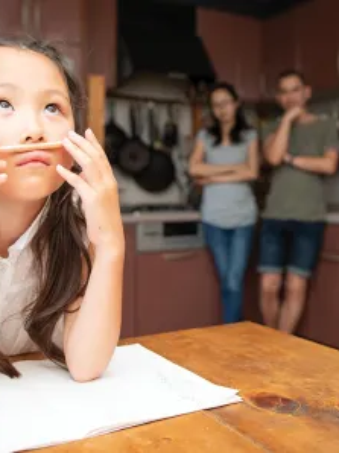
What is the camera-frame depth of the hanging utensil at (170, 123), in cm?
380.5
